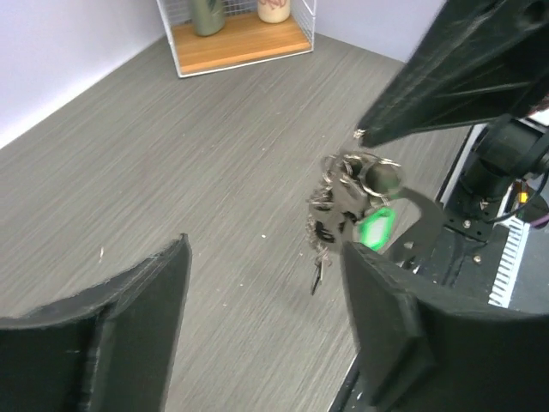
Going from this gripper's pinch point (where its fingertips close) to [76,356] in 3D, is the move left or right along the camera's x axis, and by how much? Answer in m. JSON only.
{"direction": "left", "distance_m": 0.042}

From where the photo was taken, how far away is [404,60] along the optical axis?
2.444 ft

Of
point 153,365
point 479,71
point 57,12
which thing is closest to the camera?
point 153,365

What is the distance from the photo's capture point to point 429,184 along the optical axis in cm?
54.7

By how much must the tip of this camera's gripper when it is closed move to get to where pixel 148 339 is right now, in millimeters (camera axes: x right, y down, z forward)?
(-36, 23, -44)

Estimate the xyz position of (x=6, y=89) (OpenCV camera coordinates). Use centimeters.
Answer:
(-48.2, -21.2, 59.7)

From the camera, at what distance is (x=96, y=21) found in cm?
67.2

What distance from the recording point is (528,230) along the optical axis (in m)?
0.494

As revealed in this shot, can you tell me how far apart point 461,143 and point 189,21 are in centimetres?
67.0

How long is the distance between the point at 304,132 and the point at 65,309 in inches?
22.58

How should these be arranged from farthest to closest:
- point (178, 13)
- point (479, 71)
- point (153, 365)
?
1. point (178, 13)
2. point (479, 71)
3. point (153, 365)

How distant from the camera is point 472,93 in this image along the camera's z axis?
0.162 metres

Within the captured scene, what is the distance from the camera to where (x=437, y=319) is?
82 mm

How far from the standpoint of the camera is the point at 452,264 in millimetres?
467

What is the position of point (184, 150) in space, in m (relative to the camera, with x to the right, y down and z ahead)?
(-0.161, -0.102, 0.599)

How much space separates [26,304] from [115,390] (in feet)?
1.559

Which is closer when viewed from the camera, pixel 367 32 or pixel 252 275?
pixel 252 275

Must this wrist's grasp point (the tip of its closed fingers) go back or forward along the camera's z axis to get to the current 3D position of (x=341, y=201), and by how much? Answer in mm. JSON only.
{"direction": "forward", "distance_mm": 58}

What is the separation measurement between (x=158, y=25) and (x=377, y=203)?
0.808 meters

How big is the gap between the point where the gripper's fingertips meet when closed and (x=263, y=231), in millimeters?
358

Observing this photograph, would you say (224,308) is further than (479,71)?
Yes

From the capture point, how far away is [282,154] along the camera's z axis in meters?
0.588

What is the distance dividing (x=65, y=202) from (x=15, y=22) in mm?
322

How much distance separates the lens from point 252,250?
0.490 m

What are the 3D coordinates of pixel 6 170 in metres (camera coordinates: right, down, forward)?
(-0.474, -0.066, 0.586)

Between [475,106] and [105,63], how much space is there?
0.773 metres

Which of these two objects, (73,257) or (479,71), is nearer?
(479,71)
